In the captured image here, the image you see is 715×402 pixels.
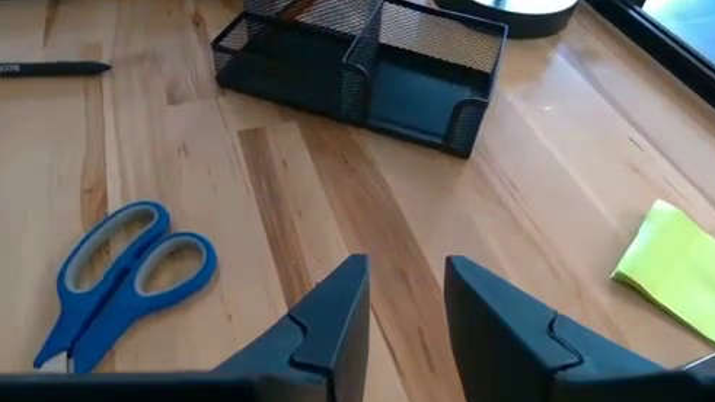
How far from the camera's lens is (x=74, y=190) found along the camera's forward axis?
0.990ft

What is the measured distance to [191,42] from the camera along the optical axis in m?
0.41

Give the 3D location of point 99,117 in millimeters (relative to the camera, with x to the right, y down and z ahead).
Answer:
(-186, -61, 345)

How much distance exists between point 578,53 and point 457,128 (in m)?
0.21

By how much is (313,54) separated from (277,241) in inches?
6.85

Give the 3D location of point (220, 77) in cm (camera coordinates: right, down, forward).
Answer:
(-10.6, -9.6, 37.0)

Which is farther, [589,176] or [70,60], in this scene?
[70,60]

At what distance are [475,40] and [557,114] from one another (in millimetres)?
92

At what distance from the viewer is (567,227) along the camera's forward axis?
31.4 centimetres

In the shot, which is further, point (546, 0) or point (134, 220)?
point (546, 0)

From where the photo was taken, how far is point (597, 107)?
1.312ft

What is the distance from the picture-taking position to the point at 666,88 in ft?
1.40

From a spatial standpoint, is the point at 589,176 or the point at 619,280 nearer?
the point at 619,280

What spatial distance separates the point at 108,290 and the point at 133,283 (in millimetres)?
13

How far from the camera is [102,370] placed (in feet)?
0.77

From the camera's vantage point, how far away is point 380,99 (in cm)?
37.5

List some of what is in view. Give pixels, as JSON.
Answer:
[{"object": "black mesh desk organizer", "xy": [358, 53]}]

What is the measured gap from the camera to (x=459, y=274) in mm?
93
